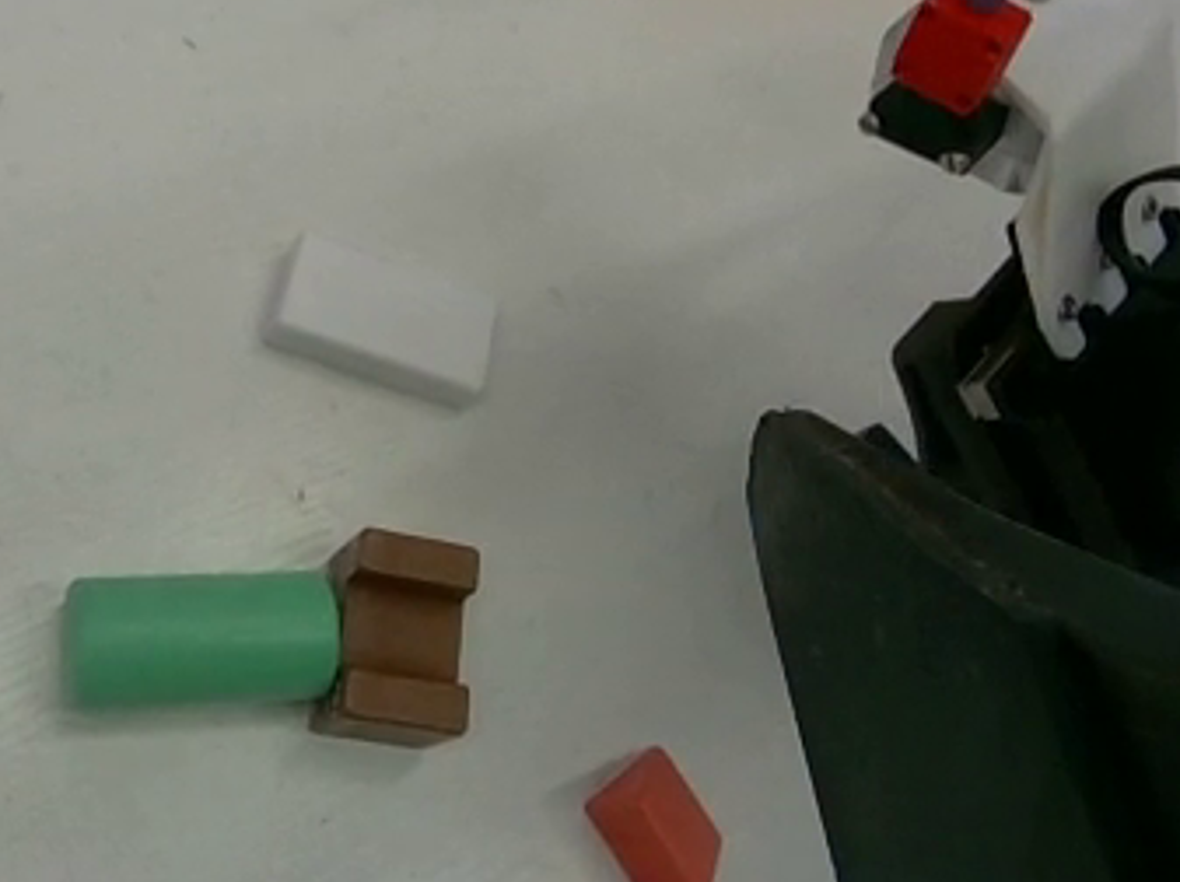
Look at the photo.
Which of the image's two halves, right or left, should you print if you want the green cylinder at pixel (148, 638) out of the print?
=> right
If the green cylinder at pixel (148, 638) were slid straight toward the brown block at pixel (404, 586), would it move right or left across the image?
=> right
